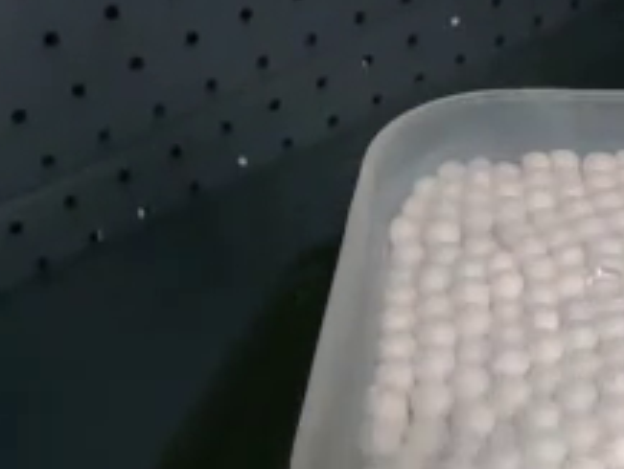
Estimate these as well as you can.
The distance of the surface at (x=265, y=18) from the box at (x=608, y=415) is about 0.348 m.
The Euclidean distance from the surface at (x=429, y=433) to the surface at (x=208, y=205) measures 0.369 m.
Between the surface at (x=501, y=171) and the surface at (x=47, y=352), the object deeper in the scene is the surface at (x=47, y=352).
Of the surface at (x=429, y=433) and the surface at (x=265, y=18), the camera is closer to the surface at (x=429, y=433).
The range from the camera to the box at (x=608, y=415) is 0.097 m.
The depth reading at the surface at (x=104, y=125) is 0.426 m.
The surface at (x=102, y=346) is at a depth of 0.423 m.
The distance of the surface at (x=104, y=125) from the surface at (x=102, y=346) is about 0.092 m.
